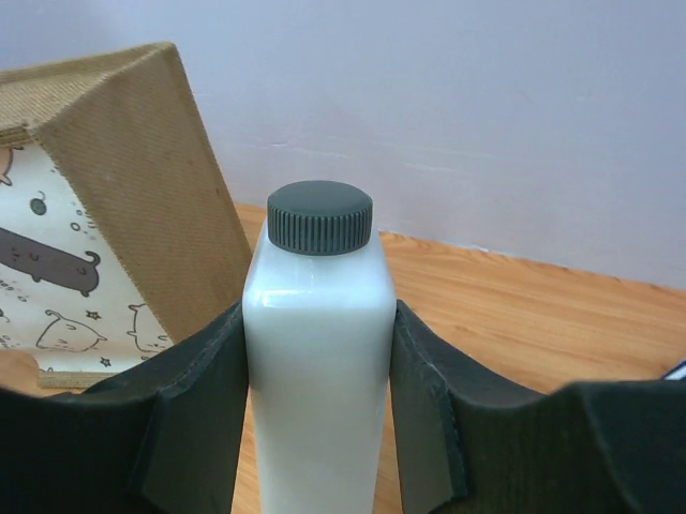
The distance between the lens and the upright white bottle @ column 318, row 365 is 12.3 cm.
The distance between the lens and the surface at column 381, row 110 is 36.4 cm.
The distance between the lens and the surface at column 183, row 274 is 29.4 cm.
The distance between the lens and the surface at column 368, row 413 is 13.5 cm.
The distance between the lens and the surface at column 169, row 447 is 6.9 cm.
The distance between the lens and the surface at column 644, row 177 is 30.5 cm.
